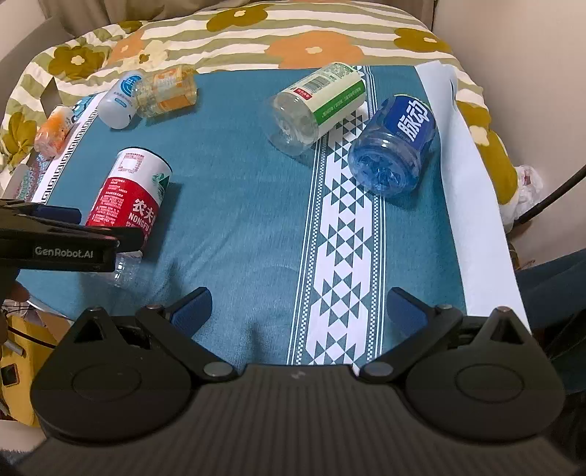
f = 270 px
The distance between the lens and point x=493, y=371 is 4.5 centimeters.
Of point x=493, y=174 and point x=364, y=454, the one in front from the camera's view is point x=364, y=454.
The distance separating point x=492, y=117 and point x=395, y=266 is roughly 85.0 centimeters.
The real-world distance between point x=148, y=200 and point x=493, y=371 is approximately 25.5 centimeters.
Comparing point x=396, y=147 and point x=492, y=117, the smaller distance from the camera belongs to point x=396, y=147.
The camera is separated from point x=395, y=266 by 21.6 centimeters.
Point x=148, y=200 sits 21.8 centimeters from the camera.
